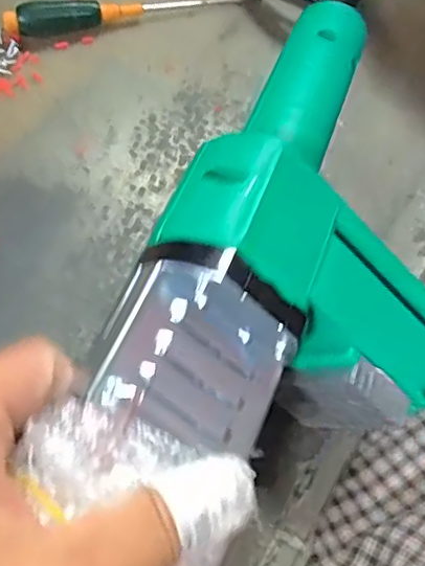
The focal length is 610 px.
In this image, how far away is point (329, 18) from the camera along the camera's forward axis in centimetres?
25.7

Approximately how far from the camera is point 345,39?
25.5 cm

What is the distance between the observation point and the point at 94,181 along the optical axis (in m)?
0.295

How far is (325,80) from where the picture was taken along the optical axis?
243 mm

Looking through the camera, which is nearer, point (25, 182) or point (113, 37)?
point (25, 182)

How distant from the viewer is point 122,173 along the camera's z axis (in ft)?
0.983

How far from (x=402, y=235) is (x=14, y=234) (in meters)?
0.186

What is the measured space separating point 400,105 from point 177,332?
0.233m

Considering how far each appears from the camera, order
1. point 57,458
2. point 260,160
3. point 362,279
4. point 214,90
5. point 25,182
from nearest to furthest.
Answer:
point 57,458
point 260,160
point 362,279
point 25,182
point 214,90

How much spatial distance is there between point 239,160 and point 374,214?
131mm

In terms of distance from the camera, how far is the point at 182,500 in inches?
6.33

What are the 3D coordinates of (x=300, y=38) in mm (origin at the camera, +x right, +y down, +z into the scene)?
(36, -100, 250)

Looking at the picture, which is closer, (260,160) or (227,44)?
(260,160)

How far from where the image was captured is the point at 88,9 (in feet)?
1.074

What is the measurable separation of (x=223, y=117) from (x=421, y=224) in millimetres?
113

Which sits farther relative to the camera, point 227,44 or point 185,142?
point 227,44

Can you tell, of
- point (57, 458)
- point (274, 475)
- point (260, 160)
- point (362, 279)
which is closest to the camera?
point (57, 458)

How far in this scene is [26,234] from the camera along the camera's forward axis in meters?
0.278

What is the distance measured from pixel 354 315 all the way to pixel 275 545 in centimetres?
9.7

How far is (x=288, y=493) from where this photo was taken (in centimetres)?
25.1

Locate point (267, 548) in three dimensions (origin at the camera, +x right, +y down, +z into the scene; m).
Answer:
(0.020, 0.100, 0.241)

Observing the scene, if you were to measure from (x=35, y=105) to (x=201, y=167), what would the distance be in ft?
0.490

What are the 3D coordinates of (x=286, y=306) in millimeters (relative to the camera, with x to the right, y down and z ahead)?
(22, 7, 191)
